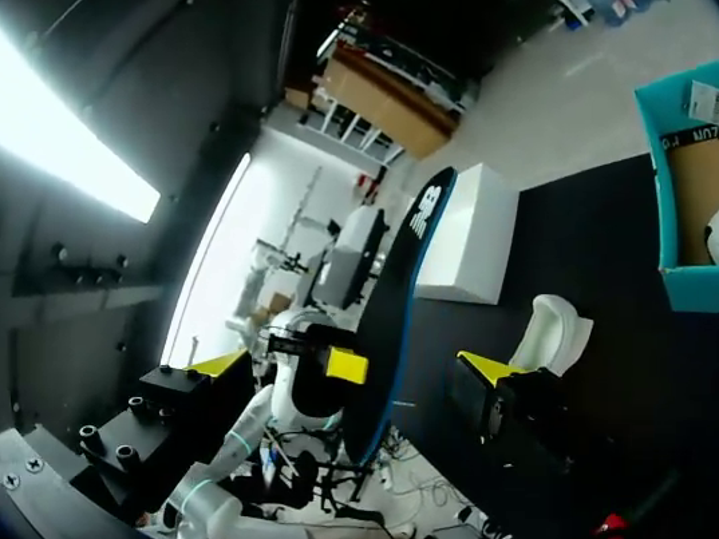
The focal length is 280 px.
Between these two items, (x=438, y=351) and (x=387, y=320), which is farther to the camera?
(x=438, y=351)

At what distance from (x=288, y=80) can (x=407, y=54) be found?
7.871ft

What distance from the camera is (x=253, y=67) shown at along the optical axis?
3383mm

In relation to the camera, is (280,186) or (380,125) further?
(280,186)

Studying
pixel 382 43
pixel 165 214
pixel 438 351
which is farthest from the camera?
pixel 165 214

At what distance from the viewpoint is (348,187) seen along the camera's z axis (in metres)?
5.28

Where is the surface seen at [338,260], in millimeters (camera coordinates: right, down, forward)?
(-173, -76, 2278)

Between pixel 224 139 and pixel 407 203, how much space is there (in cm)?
366.4

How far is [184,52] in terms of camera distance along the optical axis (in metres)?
2.06

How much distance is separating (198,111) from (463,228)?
4.48 m

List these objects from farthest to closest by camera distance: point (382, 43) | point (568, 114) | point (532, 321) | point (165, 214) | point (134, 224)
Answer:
point (165, 214) → point (134, 224) → point (382, 43) → point (568, 114) → point (532, 321)

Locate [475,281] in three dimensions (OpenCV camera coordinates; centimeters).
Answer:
(24.4, 2.7, 56.0)

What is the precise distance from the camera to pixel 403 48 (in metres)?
2.58

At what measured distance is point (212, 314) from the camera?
4.52 meters

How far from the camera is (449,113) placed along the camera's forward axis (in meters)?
3.10

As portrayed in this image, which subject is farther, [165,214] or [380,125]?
[165,214]

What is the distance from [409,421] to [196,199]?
201.64 inches

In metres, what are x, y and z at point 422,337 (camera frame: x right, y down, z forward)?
(0.187, 0.204, 0.814)

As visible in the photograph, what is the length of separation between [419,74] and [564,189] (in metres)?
3.18

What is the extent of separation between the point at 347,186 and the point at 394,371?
17.568ft

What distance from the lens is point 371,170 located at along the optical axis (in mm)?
5302

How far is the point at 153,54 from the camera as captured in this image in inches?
63.55

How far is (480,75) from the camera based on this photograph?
282.5 cm
